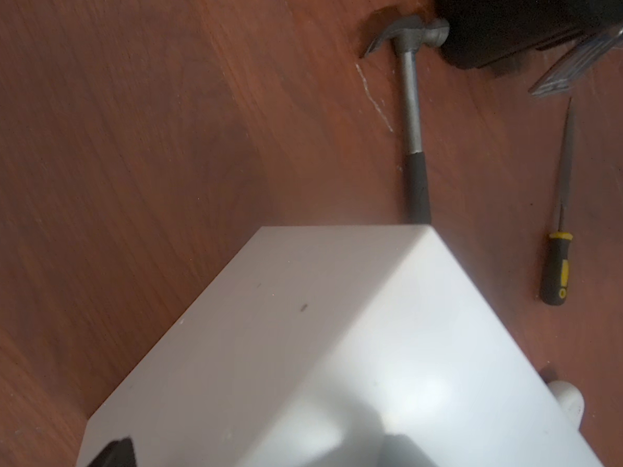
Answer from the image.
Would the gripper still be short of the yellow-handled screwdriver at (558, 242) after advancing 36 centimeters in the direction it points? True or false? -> False
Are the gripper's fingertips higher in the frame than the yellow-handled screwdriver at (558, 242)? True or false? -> False
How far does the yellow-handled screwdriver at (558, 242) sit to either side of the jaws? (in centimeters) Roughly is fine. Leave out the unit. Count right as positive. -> 27
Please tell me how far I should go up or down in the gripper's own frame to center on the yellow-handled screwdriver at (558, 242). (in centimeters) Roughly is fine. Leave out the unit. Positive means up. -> -5
